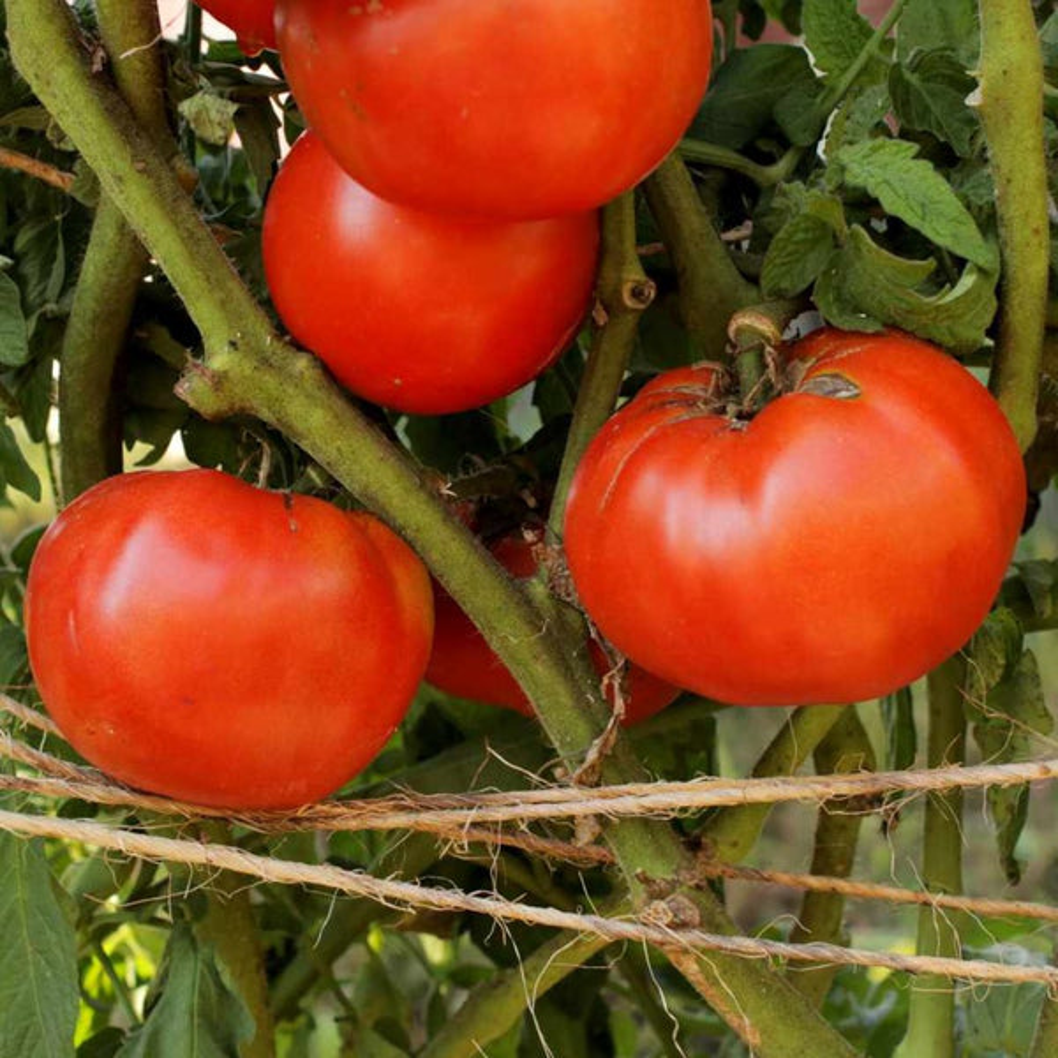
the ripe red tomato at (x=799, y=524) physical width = 0.093 m
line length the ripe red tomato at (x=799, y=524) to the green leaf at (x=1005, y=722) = 0.116 m
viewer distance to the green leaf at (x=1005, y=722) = 0.578 m
